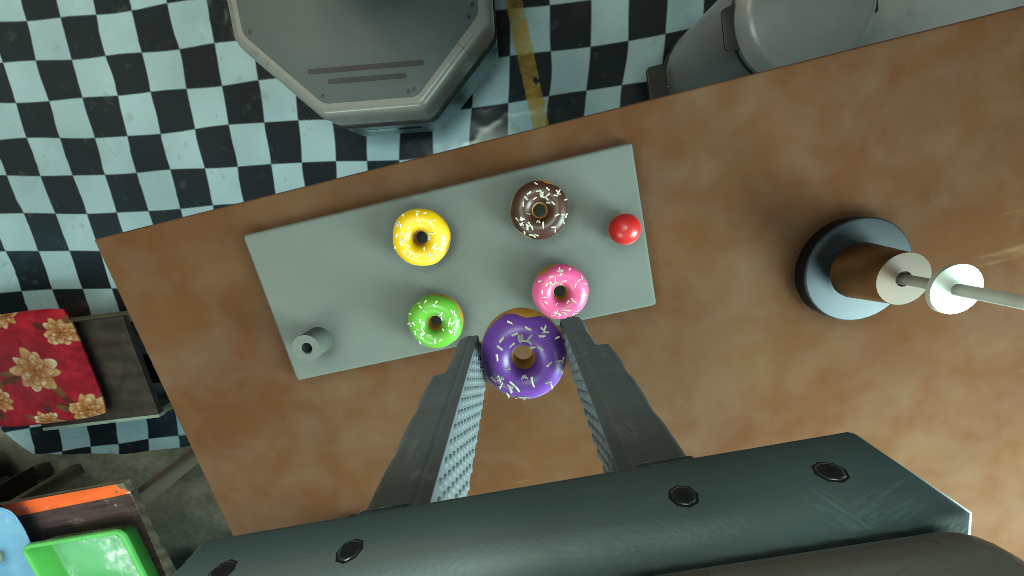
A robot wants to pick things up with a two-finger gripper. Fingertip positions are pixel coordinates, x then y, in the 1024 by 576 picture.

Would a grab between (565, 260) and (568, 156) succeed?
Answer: No

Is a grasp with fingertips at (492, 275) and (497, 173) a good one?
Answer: No

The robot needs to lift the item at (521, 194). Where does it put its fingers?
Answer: [[528, 249], [550, 169]]

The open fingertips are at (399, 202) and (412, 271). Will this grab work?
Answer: Yes

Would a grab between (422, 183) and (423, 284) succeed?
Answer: Yes

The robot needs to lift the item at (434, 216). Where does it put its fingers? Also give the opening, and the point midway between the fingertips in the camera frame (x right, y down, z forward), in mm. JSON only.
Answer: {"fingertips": [[410, 196], [439, 273]], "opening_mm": 68, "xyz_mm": [-73, -44, 317]}

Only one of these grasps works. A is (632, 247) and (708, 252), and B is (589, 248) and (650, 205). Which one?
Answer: B

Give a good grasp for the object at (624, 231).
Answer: [[612, 255], [628, 199]]

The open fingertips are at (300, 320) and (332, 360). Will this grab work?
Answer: Yes

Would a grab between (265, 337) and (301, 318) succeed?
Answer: No

